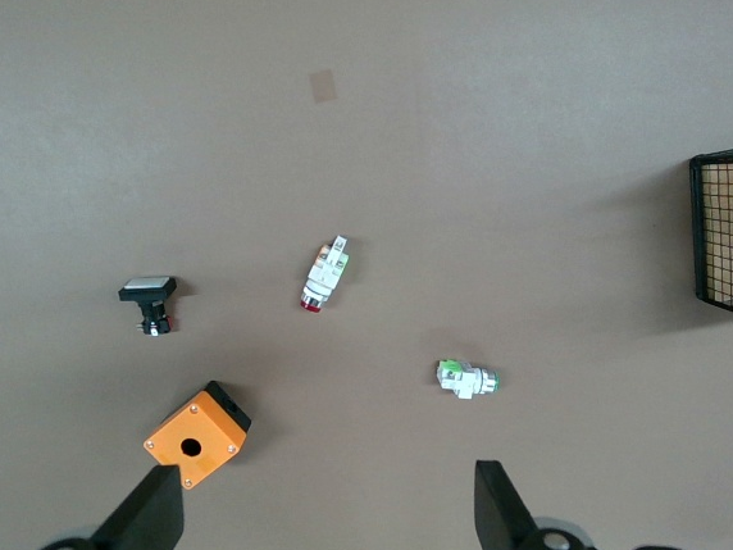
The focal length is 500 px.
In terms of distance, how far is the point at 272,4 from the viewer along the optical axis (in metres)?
0.49

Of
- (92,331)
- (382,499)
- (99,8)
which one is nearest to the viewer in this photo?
(99,8)

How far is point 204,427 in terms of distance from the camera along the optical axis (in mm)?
507

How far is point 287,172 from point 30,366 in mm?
373

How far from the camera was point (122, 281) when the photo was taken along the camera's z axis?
1.783 feet

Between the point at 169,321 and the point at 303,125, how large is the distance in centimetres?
26.1

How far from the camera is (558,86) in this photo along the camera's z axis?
50.8cm

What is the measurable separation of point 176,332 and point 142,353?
0.155 feet

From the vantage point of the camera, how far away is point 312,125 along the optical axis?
51.3cm

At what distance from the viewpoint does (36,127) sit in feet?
1.68

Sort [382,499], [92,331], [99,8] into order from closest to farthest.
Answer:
[99,8] < [92,331] < [382,499]

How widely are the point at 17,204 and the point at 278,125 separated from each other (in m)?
0.29

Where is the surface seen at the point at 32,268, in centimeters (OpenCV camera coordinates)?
(-36.8, -0.7, 54.0)

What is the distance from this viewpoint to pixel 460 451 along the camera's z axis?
0.59 m

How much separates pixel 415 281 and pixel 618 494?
1.210 ft

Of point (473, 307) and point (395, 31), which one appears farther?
point (473, 307)

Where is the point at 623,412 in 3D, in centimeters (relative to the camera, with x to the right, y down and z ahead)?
(30.2, 16.1, 57.8)

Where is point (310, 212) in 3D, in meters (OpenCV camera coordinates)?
(-0.059, -0.067, 0.531)

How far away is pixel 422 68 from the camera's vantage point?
50.3cm

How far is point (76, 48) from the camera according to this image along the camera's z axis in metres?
0.50

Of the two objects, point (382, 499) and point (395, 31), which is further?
point (382, 499)

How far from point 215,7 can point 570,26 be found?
352 mm

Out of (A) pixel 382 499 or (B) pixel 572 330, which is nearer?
(B) pixel 572 330
